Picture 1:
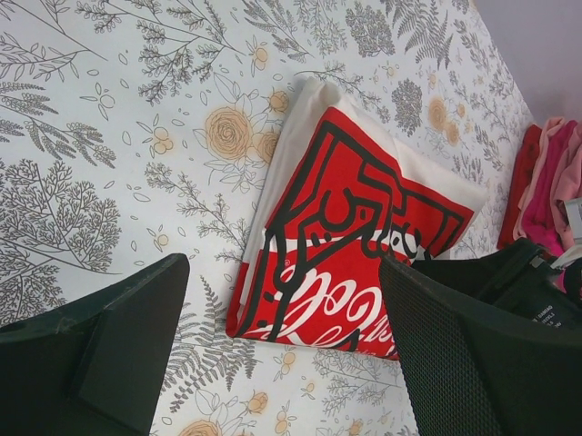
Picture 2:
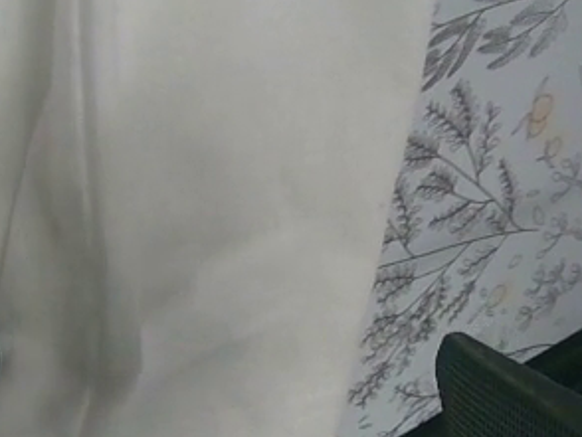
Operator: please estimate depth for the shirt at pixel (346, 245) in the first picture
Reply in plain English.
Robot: Maybe 305 mm.
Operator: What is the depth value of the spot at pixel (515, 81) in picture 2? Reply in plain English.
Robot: Approximately 229 mm.
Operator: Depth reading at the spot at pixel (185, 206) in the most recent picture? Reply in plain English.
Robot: Around 167 mm.
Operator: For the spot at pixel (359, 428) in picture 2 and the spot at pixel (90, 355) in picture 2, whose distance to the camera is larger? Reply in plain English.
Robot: The spot at pixel (359, 428) in picture 2 is farther.
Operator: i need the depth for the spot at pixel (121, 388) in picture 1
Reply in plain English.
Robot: I'd say 92 mm.
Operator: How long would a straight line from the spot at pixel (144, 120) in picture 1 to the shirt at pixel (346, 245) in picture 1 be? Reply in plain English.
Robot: Just about 183 mm.
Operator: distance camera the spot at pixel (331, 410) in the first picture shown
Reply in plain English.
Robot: 348 mm from the camera.
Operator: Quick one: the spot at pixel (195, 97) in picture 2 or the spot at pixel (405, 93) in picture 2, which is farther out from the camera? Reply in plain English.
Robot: Probably the spot at pixel (405, 93) in picture 2.
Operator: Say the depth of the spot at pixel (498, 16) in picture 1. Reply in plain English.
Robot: Its depth is about 492 mm.
